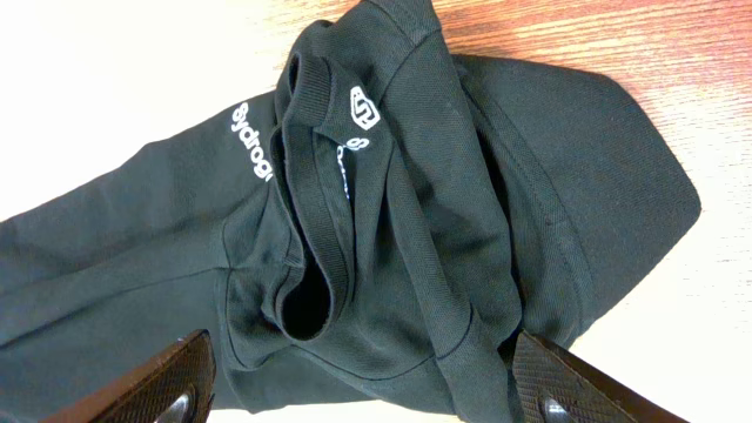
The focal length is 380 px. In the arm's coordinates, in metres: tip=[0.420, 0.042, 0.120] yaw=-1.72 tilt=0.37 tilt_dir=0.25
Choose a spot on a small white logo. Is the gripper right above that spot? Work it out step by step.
Small white logo: at (364, 112)
Going straight down, the gripper lands at: (406, 249)
Gap right in the picture ~ -0.016 m
Gap up in the picture ~ 0.071 m
Picture right, in the arm's axes = (cos(yaw), sin(yaw)) = (cos(-1.72), sin(-1.72)) = (-0.149, -0.989)
Picture up, in the arm's axes = (-sin(yaw), cos(yaw)) = (0.989, -0.149)
Move = gap right * picture right + gap up * picture up = -0.016 * (-0.149, -0.989) + 0.071 * (0.989, -0.149) = (0.073, 0.005) m
Target = tip + move = (0.420, 0.042) + (0.073, 0.005) = (0.493, 0.047) m
Distance to move = sqrt(0.073**2 + 0.005**2) = 0.073 m
Lined up (within 0.02 m)? 0.073 >= 0.02, so no
